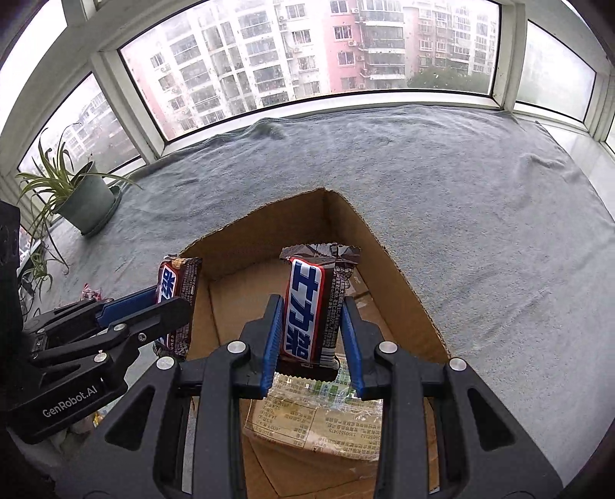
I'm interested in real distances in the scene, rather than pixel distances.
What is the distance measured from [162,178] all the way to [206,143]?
0.119 m

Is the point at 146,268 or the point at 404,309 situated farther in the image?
the point at 146,268

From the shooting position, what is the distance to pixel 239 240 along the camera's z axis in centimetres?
22.5

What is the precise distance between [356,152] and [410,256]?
192mm

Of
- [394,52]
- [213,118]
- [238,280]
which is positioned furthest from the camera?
[213,118]

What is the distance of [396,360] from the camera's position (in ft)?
0.229

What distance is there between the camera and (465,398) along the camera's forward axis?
4.8 centimetres

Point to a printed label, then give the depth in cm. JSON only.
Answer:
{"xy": [319, 418], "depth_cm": 12.9}

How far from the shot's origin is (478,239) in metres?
0.225

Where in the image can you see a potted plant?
(83, 196)

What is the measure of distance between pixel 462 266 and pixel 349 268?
0.172m

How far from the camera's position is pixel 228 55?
33.4 cm

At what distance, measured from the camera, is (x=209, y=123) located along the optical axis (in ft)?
1.479

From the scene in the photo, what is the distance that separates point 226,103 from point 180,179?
192mm

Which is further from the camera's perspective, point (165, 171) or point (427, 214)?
point (165, 171)

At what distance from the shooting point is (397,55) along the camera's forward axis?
35.3 cm

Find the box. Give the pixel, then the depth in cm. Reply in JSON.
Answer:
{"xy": [383, 280], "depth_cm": 18.2}

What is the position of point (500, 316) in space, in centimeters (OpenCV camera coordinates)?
(19.4, 7.5, 17.3)

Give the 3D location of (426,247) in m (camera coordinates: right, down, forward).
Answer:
(0.127, 0.005, 0.234)

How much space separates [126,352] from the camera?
78 millimetres
